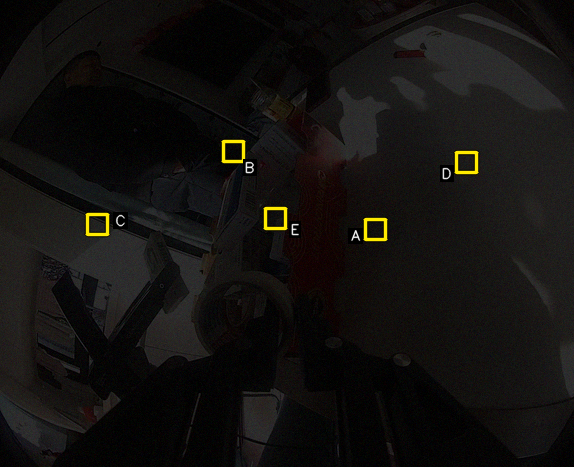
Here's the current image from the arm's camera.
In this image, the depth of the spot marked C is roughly 72.6 centimeters.
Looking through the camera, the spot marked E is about 25.6 centimeters away.
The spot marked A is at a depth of 21.4 centimeters.
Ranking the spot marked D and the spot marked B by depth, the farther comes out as the spot marked B.
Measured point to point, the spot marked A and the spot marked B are 166.2 centimeters apart.
